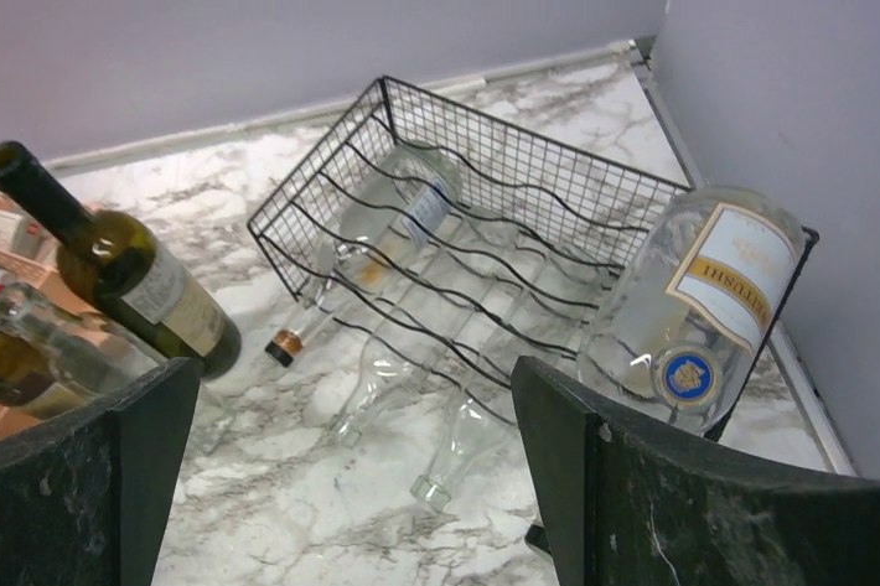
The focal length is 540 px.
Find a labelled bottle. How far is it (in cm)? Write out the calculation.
Position in the image: (122, 269)
Endpoints: (83, 297), (137, 219)
Apparent span = sqrt((137 - 83)^2 + (297 - 219)^2) = 95 px
Actual span: about 7.0 cm
Distance = focal length * actual span / apparent span = 540 * 7.0 / 95 = 39.8 cm
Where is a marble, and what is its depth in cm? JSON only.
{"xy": [300, 519], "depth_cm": 47.4}
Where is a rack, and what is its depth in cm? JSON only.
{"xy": [581, 203], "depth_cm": 57.2}
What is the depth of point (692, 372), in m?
0.289
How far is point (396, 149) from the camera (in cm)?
54.0
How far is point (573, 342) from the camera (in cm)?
50.3
